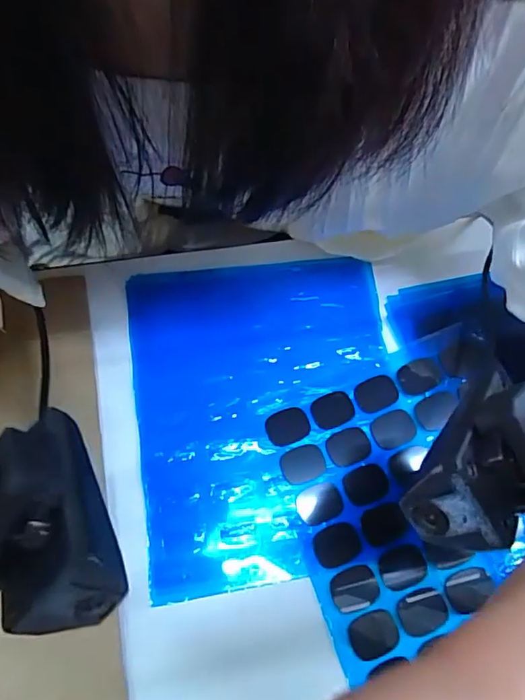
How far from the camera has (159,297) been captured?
1.057ft

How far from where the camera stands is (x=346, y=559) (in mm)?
269

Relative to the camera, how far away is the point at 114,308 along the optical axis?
312 mm

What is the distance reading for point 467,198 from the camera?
234mm

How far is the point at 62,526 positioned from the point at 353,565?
0.171m

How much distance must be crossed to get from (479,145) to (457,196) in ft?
0.097

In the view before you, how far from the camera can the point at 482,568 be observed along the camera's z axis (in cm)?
26.8

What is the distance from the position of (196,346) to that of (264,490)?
94 mm

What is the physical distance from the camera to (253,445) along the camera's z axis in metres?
0.286

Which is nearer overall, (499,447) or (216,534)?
(499,447)

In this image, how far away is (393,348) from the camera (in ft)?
1.036

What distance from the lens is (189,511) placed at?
26.9cm

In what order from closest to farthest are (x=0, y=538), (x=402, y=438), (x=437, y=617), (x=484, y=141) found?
(x=0, y=538) → (x=484, y=141) → (x=437, y=617) → (x=402, y=438)

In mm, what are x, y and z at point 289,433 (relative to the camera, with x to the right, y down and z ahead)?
(15, 47, 291)

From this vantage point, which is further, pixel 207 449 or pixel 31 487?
pixel 207 449

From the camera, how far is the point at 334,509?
0.278 meters

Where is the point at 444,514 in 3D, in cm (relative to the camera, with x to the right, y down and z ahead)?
(5.7, 5.1, 16.1)

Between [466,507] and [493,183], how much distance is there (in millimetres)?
139

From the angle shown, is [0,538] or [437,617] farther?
[437,617]

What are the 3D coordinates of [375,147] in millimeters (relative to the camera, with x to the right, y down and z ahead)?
(41, -74, 188)

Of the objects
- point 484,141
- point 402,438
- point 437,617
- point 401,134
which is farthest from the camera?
point 402,438

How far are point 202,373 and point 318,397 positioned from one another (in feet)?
0.226

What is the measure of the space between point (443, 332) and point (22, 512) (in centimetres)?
24.9
